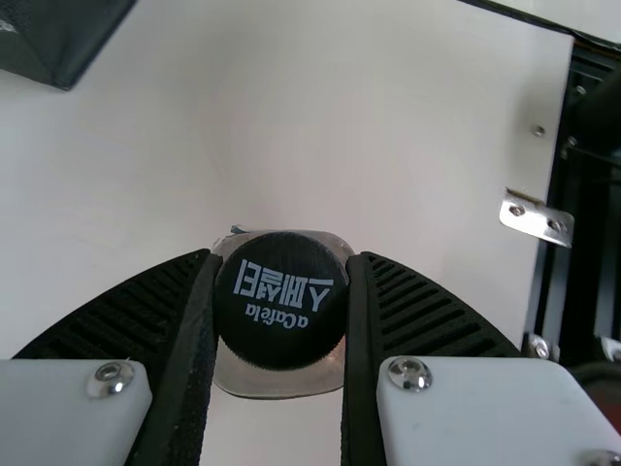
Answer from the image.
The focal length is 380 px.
depth diff pixel column 333, row 196 - pixel column 356, row 279 - 237 mm.
depth diff pixel column 332, row 101 - pixel column 271, row 239 - 267 mm.
depth diff pixel column 360, row 58 - pixel column 17, row 282 - 100 mm.
pixel column 531, row 42 depth value - 427 mm.
